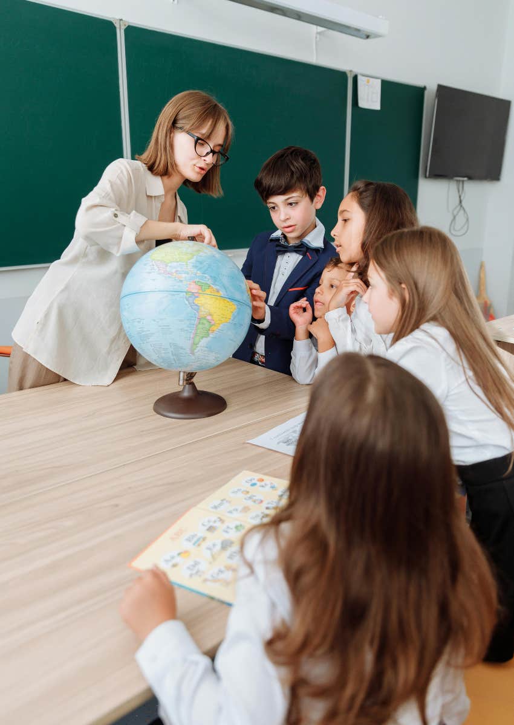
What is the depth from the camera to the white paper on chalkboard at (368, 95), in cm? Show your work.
Opposite edges: (368, 77), (369, 109)
Physical span parallel to the image plane ~ 24.7 cm
Span in pixels = sqrt((369 - 368)**2 + (109 - 77)**2) = 32 px
Focal length ~ 560 px
Depth = focal length * physical span / span in pixels = 560 * 24.7 / 32 = 432.2 cm
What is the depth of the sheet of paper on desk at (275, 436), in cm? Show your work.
Opposite edges: (249, 440), (294, 454)
Physical span parallel to the image plane ~ 11.2 cm
Span in pixels = sqrt((294 - 249)**2 + (454 - 440)**2) = 47 px
Depth = focal length * physical span / span in pixels = 560 * 11.2 / 47 = 133.4 cm
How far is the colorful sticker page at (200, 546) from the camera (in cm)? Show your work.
Opposite edges: (248, 471), (185, 590)
Physical span parallel to the image plane ~ 22.3 cm
Span in pixels = sqrt((248 - 185)**2 + (590 - 471)**2) = 135 px
Depth = focal length * physical span / span in pixels = 560 * 22.3 / 135 = 92.5 cm
